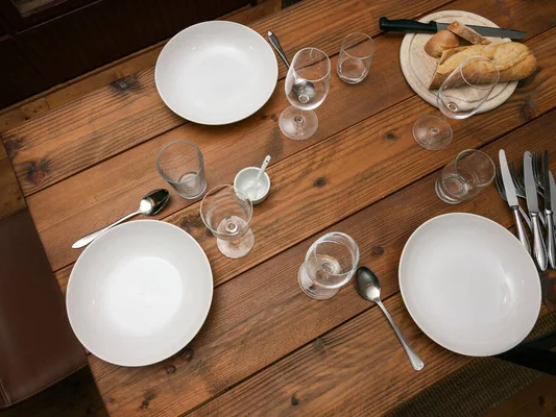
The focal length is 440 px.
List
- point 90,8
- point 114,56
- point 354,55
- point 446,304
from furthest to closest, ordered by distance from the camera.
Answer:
point 114,56, point 90,8, point 354,55, point 446,304

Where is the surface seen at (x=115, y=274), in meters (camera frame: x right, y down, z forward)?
(-0.38, 0.16, 1.03)

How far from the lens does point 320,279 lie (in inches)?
39.5

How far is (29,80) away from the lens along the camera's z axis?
211 cm

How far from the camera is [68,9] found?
1.84 m

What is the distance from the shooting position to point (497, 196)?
117cm

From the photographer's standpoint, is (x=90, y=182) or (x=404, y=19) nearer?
(x=90, y=182)

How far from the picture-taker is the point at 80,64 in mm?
2190

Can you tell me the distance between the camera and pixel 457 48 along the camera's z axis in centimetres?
123

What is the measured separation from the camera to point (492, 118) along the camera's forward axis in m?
1.24

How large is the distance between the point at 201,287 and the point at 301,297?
0.23m

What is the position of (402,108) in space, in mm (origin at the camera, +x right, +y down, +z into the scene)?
(342, -275, 1233)

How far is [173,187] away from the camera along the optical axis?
109 centimetres

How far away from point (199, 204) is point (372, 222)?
44 cm

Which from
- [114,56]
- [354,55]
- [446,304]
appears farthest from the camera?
[114,56]

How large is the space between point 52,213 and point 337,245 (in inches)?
27.5

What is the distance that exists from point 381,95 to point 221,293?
0.69m

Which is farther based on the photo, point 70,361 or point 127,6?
point 127,6

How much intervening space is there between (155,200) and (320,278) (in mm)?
439

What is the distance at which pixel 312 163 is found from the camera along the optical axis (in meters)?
1.16

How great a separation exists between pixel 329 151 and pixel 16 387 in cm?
110

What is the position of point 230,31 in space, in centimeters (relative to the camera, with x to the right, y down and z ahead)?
(-14, -50, 126)
